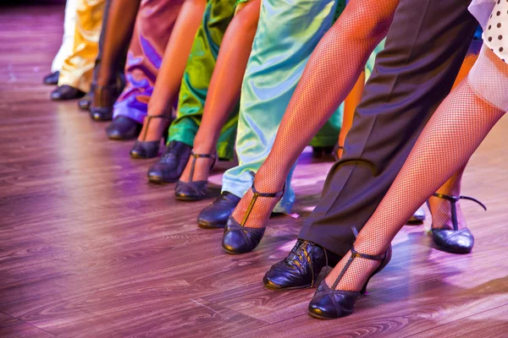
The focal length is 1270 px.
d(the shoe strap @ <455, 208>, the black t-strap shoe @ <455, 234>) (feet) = 0.3
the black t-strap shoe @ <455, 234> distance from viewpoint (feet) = 9.6
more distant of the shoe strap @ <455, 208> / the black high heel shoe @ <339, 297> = shoe strap
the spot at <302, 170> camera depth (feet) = 11.9
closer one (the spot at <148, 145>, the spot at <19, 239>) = spot at <19, 239>
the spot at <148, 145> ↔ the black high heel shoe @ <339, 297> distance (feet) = 4.2
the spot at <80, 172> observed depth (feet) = 11.5
